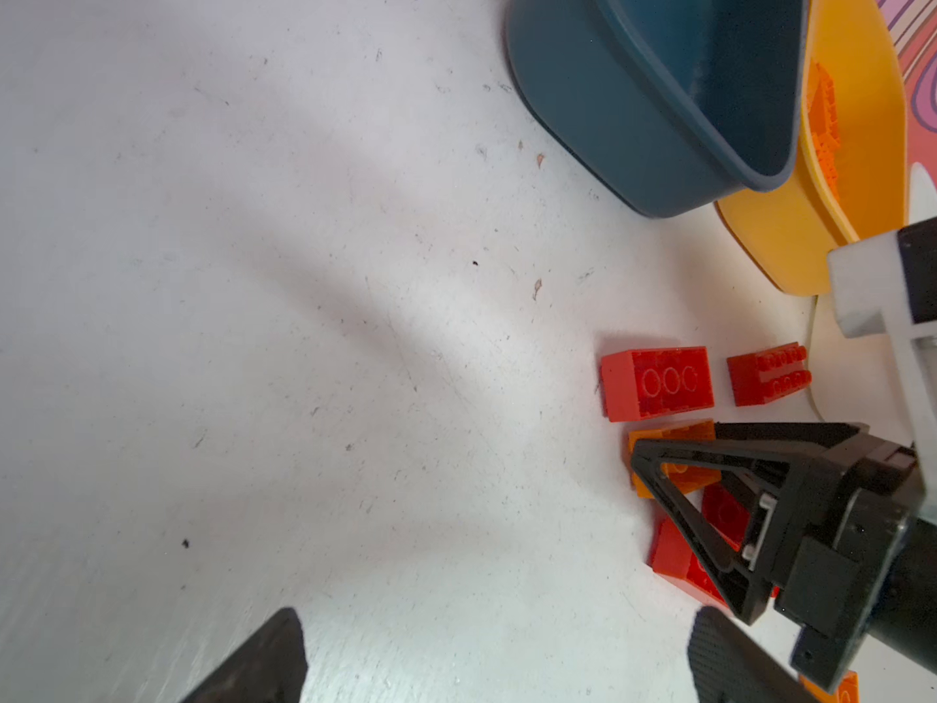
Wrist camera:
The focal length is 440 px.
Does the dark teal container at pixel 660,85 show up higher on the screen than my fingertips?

Yes.

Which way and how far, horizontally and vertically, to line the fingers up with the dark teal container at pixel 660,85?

Move the gripper 6.7cm to the right and 10.9cm up.

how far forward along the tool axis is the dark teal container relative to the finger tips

14.3cm in the pointing direction.

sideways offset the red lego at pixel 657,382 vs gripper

8.2cm to the right, approximately.

